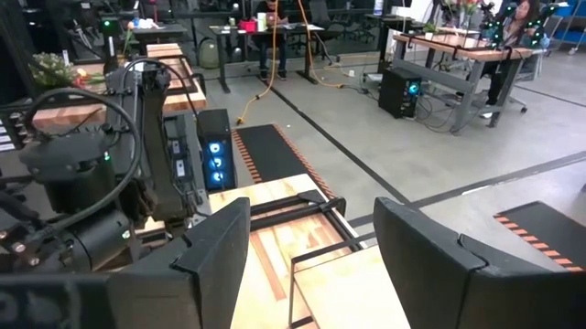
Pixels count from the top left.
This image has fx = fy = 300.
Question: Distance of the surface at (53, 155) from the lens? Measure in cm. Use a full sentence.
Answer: The depth of the surface at (53, 155) is 24.8 cm.

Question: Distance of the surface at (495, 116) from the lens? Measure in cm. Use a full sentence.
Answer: The depth of the surface at (495, 116) is 320.6 cm.

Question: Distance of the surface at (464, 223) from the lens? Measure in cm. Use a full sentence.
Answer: The depth of the surface at (464, 223) is 197.1 cm.

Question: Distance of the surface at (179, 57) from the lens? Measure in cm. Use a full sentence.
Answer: The depth of the surface at (179, 57) is 214.5 cm.

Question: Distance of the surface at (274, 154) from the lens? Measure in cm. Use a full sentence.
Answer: The depth of the surface at (274, 154) is 267.5 cm.

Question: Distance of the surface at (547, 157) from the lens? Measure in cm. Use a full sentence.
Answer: The depth of the surface at (547, 157) is 270.7 cm.

